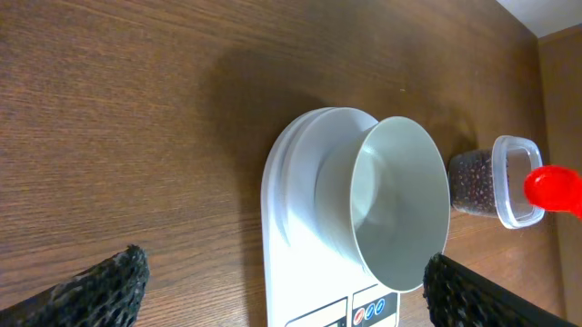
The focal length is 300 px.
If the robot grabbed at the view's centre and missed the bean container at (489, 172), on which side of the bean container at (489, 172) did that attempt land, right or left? left
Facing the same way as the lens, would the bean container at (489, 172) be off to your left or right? right
